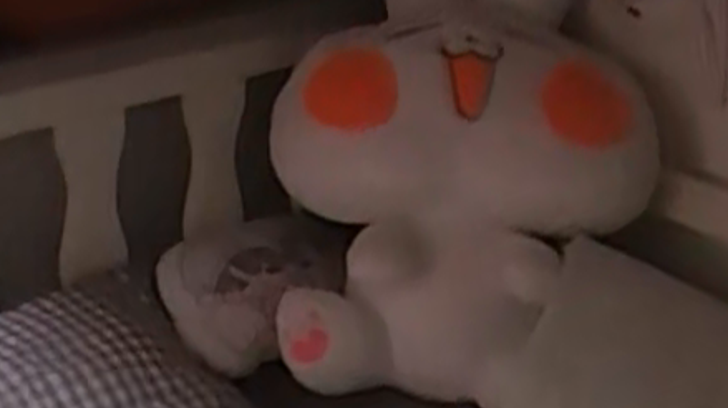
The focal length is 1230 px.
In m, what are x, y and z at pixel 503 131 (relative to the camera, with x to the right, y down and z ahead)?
(0.164, -0.085, 1.457)

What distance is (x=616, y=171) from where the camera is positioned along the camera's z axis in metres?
1.460

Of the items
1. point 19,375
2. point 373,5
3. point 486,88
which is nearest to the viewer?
point 19,375

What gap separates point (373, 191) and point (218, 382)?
0.300m

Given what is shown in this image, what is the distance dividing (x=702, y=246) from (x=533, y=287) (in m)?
0.201

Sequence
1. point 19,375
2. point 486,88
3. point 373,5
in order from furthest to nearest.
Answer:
point 373,5 > point 486,88 > point 19,375

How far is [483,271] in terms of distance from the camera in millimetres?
1504

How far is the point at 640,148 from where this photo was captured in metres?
1.451

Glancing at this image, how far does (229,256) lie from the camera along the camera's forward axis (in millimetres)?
1596

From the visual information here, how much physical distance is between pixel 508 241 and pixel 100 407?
528 mm

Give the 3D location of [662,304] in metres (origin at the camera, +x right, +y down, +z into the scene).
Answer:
(0.325, 0.109, 1.365)

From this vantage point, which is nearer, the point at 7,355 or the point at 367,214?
the point at 7,355

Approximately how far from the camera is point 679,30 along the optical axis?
1525mm

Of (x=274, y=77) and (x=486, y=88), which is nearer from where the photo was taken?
(x=486, y=88)

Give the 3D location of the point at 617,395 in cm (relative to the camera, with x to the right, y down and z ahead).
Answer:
(26.8, 20.2, 132.3)

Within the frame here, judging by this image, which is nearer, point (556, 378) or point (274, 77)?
point (556, 378)

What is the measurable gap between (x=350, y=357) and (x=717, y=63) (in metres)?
0.576

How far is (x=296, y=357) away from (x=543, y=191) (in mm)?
354

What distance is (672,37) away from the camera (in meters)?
1.533

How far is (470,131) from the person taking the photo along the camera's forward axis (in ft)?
4.779

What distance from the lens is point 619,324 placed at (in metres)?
1.359

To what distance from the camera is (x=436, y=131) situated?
1459 millimetres

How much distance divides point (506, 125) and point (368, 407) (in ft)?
1.219
